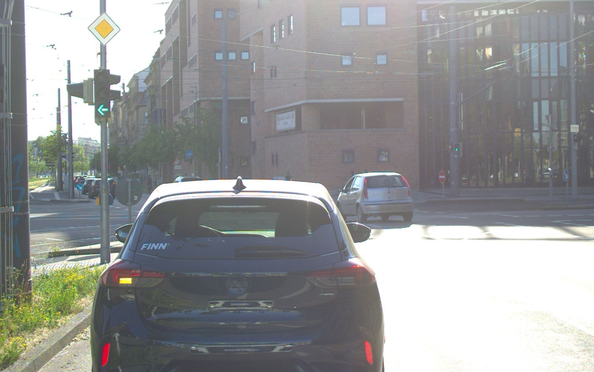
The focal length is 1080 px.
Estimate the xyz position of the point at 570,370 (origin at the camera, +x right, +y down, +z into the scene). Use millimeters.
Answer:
(2091, 1400, 8278)

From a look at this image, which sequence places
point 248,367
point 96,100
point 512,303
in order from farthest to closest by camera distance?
point 96,100, point 512,303, point 248,367

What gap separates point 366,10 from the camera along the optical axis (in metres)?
79.4

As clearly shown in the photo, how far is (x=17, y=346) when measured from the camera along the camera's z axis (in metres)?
8.88

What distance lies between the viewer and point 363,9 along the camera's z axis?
3032 inches

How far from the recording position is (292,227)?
6130 mm

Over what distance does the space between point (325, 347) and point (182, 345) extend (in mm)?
769

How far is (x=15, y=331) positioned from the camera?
9677mm

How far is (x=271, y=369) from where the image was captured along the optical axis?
5797 mm

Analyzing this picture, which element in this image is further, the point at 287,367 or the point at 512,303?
the point at 512,303

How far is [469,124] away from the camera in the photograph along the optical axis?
66362mm

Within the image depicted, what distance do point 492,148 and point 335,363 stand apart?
225 feet

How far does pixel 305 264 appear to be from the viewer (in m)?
5.88

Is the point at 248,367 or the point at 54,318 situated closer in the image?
the point at 248,367

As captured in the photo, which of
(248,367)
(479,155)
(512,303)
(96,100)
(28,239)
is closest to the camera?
(248,367)

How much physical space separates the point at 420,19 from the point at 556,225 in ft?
153

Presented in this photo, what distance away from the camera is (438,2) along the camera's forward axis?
74263mm

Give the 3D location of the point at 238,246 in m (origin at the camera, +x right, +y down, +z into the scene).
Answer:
(-0.44, 0.45, 8.14)

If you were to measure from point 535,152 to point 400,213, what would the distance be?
4263 cm

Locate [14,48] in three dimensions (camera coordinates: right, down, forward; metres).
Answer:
(-2.77, -1.33, 10.56)

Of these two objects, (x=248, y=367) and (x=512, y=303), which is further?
(x=512, y=303)

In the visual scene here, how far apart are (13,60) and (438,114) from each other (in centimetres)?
6595

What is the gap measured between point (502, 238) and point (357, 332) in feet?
63.0
